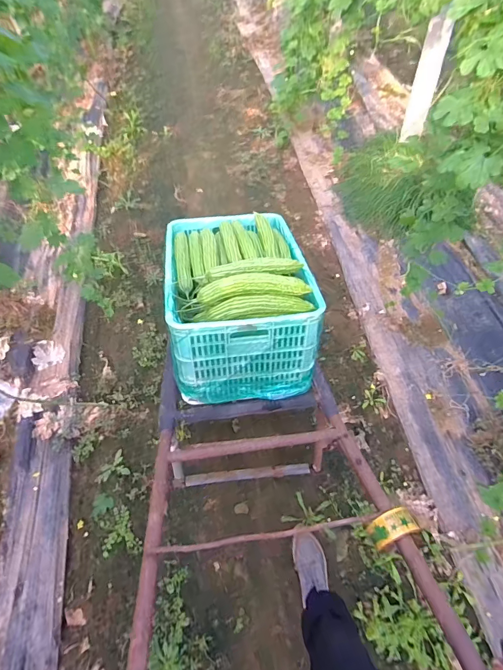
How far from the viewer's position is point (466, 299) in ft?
6.104

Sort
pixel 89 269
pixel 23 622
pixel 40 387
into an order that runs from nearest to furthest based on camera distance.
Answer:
pixel 23 622 → pixel 40 387 → pixel 89 269

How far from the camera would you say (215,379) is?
42.58 inches

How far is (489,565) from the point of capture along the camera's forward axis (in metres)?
1.293

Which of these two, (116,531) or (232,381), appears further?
(116,531)

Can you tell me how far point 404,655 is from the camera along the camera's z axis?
3.787 ft

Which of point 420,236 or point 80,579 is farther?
point 420,236

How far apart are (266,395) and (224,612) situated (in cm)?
78.8

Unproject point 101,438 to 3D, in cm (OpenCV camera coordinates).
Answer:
(-63.6, 43.7, 157.8)

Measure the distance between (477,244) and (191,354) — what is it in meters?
1.965

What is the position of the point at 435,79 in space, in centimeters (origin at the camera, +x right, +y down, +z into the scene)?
(112.4, -156.4, 227.7)

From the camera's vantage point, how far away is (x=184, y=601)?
50.03 inches

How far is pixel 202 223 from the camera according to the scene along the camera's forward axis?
1373mm

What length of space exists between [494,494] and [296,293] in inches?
37.32

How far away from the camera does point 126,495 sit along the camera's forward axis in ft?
4.777

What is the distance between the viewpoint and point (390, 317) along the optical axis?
1.953 metres

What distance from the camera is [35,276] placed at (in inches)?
81.78

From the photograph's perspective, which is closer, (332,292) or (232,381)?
(232,381)

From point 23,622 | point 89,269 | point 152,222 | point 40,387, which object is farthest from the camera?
point 152,222

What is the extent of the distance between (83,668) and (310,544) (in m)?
0.837

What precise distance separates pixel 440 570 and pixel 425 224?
4.249 feet

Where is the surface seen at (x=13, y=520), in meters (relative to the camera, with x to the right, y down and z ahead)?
(-0.892, 0.700, 1.400)

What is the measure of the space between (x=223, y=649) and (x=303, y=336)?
1.058 metres
